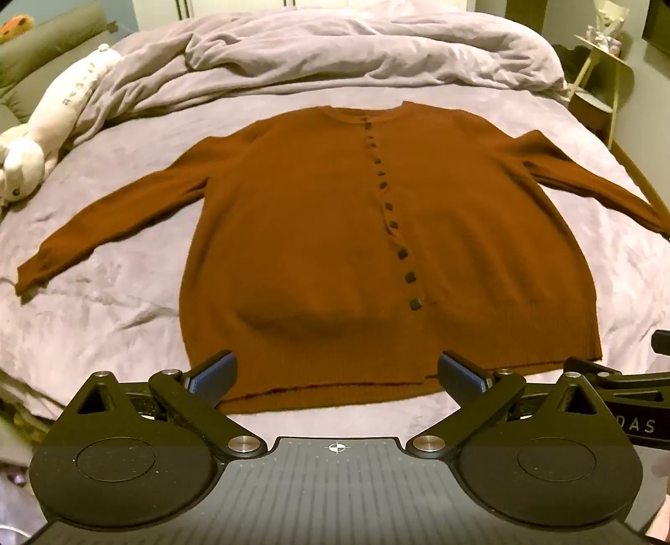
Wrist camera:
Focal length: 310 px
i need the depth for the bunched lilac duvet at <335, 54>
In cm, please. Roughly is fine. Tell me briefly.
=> Around 60 cm.
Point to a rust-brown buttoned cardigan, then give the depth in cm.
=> <326, 234>, 34 cm
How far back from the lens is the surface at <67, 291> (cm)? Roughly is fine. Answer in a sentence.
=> Its depth is about 32 cm.
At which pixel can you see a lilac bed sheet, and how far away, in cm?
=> <117, 310>, 31 cm
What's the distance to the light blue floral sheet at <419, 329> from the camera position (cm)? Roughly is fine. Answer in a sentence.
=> I can't find the light blue floral sheet in this picture.
